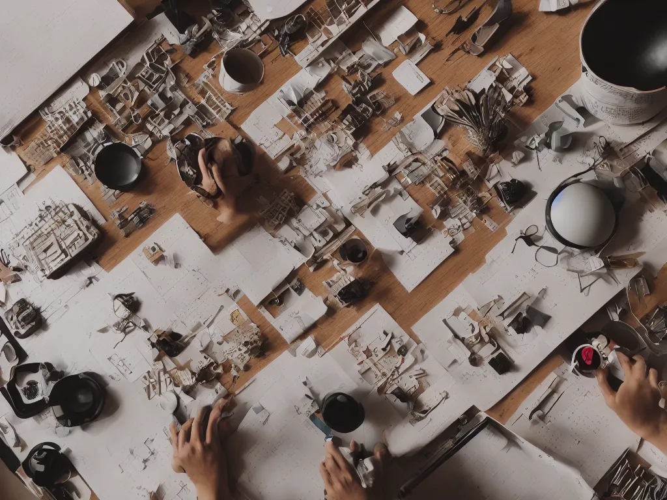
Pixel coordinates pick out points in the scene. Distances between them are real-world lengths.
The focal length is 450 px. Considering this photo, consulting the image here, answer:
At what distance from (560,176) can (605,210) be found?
12cm

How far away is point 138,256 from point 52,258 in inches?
7.5

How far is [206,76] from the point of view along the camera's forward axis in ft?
3.31

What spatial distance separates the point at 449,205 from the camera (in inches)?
37.6

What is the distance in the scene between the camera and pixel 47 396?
1006mm

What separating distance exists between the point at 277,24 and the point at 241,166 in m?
0.33

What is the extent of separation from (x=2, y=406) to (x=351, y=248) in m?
0.87

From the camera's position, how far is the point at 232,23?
1.01 meters

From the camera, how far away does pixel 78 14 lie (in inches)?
40.3

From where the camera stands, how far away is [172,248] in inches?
39.3

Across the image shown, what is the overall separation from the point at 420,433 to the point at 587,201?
0.57m

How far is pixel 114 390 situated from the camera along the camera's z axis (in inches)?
39.4

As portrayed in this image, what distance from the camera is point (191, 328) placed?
99 cm

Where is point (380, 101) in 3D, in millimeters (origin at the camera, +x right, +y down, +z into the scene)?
(101, -320, 978)

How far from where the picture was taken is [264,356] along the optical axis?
98 cm

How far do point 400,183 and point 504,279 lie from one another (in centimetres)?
29

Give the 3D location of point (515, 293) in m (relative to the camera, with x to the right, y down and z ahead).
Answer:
(0.38, 0.09, 0.93)

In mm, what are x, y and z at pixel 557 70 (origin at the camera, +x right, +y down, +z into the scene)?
(468, -375, 948)
